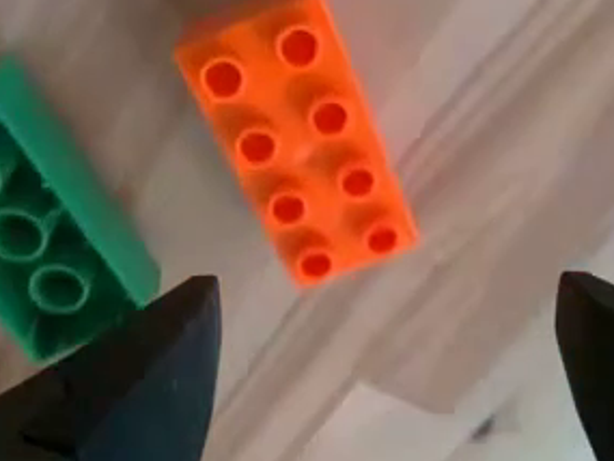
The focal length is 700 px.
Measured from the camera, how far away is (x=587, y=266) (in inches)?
8.05

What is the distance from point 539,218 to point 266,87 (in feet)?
0.317

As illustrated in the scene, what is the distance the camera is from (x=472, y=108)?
0.175 meters

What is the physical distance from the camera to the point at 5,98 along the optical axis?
0.143m

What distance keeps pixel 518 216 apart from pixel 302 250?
0.237ft

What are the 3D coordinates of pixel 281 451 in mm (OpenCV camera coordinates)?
(-8, 72, 235)

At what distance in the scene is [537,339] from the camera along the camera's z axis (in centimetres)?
21.8

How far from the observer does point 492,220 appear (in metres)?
0.193

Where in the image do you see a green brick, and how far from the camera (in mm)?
(7,214), 153 mm

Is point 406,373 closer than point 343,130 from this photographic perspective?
No

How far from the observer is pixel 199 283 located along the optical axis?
0.106 meters

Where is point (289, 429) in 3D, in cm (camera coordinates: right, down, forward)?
(-0.5, 6.4, 23.0)

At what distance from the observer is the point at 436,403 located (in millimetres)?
229

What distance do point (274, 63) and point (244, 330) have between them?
0.096 metres

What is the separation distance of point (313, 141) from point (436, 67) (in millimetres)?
46

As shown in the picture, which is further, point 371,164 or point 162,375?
point 371,164

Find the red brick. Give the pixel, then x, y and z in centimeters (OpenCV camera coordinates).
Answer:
(298,134), at (-0.2, -1.9, 14.1)

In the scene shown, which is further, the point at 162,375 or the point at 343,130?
the point at 343,130

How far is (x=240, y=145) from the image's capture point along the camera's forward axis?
14.1cm
